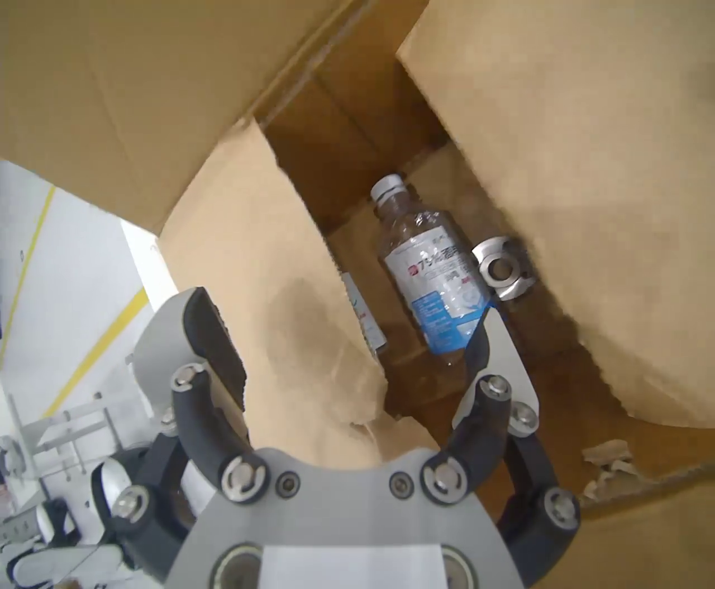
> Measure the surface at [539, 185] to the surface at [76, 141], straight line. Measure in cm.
Looks like 23.5 cm.
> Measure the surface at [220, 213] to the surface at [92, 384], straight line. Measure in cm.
Looks like 272.5 cm.
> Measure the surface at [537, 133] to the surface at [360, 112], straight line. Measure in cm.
Looks like 11.0 cm.
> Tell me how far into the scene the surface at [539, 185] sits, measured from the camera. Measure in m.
It's about 0.114 m away.
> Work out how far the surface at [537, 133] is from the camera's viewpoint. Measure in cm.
Somewhere near 10.8 cm.
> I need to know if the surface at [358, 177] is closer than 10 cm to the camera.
no
